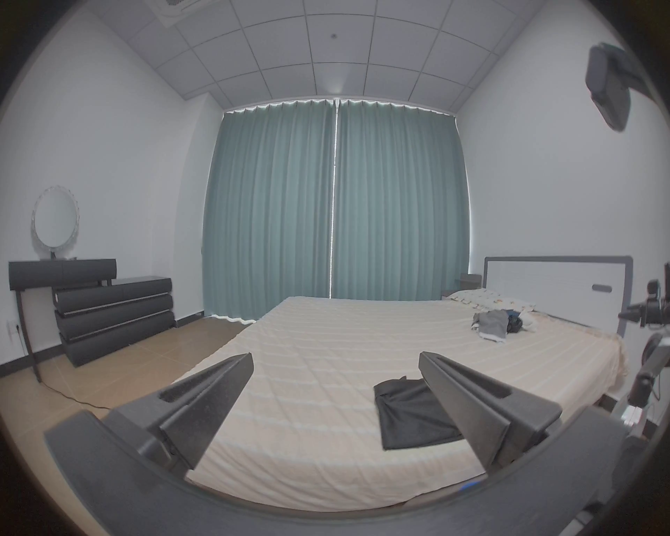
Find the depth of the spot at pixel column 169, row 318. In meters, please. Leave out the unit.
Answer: 1.44
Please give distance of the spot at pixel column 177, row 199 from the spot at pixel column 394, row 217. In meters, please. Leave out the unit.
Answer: 2.40
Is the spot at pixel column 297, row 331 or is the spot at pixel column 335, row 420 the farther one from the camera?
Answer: spot at pixel column 297, row 331
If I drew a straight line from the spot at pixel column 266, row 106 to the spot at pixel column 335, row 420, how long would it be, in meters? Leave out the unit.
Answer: 3.12
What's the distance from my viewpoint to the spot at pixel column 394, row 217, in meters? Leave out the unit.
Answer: 1.94
